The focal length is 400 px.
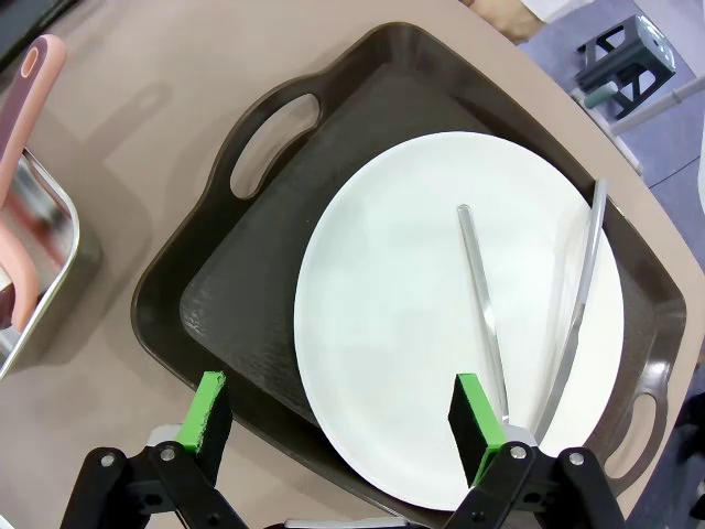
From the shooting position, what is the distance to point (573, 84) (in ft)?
4.616

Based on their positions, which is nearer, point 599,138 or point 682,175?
point 599,138

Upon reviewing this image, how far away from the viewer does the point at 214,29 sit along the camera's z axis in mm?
260

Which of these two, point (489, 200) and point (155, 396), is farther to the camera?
point (489, 200)

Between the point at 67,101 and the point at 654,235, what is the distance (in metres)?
0.545

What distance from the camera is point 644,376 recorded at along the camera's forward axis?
306 mm

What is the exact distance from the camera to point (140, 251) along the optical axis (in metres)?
0.231

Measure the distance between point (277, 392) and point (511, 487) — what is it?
7.26 inches

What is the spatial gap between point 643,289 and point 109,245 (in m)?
0.452

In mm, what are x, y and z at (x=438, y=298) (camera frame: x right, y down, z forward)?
(59, 19, 268)

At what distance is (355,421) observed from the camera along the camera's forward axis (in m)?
0.231

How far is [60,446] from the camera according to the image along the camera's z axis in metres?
0.200

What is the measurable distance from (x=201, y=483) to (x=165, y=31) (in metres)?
0.316

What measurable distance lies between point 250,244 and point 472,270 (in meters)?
0.154

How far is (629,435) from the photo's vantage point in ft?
0.968

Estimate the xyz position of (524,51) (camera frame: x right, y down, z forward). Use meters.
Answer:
(0.713, -0.910, 1.378)

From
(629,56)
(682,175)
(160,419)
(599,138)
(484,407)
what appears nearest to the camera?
(484,407)

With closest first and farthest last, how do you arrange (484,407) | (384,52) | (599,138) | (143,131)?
(484,407) → (143,131) → (384,52) → (599,138)

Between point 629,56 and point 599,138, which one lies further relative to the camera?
point 629,56

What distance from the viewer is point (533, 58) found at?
138.1 cm

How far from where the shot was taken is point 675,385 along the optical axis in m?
0.316

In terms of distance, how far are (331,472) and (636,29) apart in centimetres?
173.2

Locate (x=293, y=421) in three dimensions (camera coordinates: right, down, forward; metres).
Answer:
(-0.037, 0.094, 0.235)
